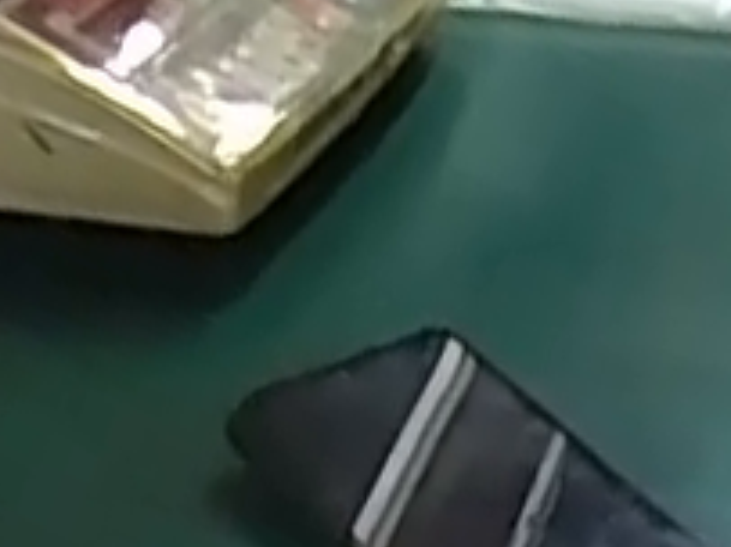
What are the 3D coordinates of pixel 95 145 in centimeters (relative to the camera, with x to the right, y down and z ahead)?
(-9.0, -4.3, 69.8)

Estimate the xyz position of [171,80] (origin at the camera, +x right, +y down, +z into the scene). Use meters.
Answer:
(-0.067, -0.066, 0.719)

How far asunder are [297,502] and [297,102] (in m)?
0.192

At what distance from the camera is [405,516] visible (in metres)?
0.557

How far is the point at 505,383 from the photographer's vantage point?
0.601m

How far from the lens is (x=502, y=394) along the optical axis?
59.7 centimetres

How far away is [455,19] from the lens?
0.924m

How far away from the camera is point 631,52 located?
0.901 m

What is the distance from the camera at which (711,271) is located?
2.257ft

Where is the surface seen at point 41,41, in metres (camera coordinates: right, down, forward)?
(-0.108, -0.078, 0.701)

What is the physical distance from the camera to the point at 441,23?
3.030 feet

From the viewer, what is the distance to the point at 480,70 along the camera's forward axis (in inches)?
35.48

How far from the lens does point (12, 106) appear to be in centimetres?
70.1
